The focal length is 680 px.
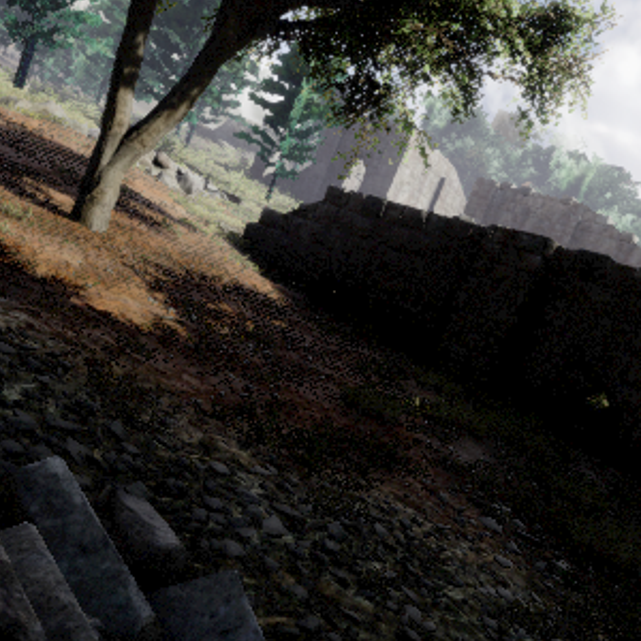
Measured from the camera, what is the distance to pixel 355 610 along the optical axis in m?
3.97

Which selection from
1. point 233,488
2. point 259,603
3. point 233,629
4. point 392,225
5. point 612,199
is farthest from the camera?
point 612,199

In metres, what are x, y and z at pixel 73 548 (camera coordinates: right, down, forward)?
(-1.08, 1.01, 2.92)

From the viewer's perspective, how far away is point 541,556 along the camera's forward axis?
5932 millimetres

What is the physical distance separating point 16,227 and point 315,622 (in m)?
7.00

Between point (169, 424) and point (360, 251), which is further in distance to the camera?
point (360, 251)

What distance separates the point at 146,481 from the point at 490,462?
5.08 meters

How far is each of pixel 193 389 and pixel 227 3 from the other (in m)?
6.67

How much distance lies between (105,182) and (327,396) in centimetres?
495

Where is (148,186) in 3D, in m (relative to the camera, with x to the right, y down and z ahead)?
(-4.04, -3.00, 17.23)

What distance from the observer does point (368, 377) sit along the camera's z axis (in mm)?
10054

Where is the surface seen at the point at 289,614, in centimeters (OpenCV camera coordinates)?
(-17, 168, 369)

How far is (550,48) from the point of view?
12.8m

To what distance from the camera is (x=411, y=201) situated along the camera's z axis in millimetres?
42676

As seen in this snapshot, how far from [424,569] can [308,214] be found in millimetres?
12886

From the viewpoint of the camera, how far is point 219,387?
6.99 m

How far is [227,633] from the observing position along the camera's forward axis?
9.66ft

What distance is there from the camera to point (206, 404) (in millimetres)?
6414

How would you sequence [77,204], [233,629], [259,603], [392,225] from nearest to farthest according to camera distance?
[233,629]
[259,603]
[77,204]
[392,225]

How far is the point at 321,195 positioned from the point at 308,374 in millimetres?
34968

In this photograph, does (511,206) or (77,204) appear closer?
(77,204)

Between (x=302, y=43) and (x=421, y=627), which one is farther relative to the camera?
(x=302, y=43)

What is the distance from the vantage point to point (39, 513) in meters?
3.05
